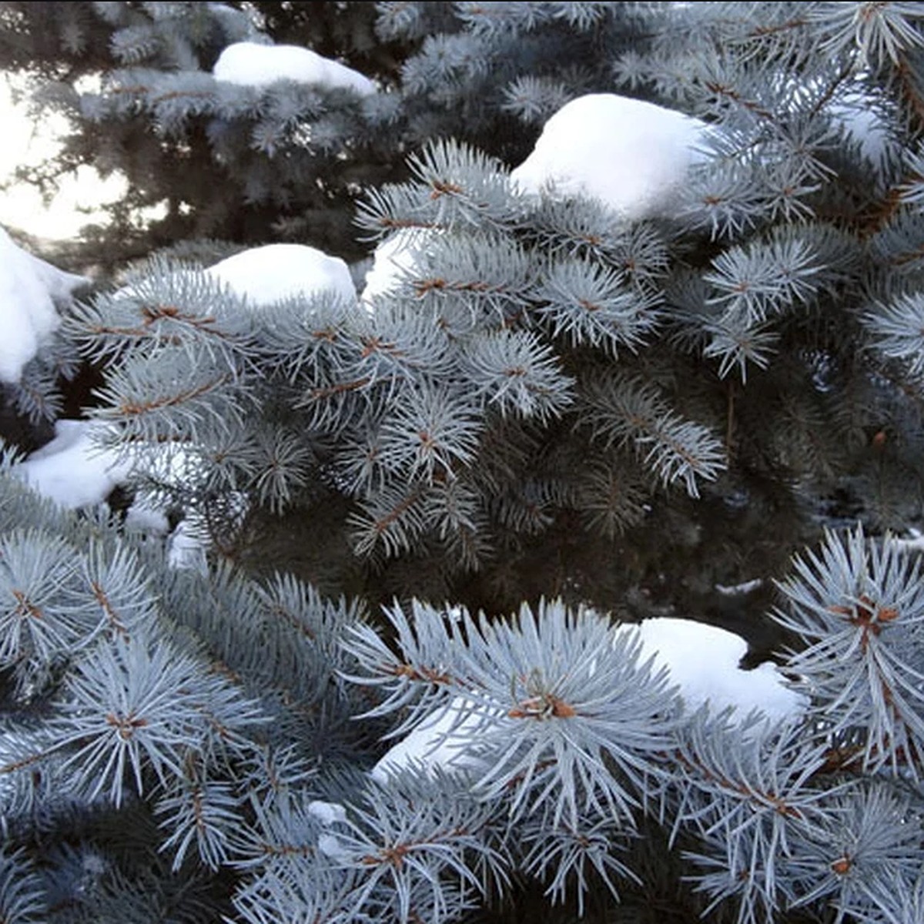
The estimated depth of the snow clump on branch near (615, 154) from the camera is 104 centimetres.
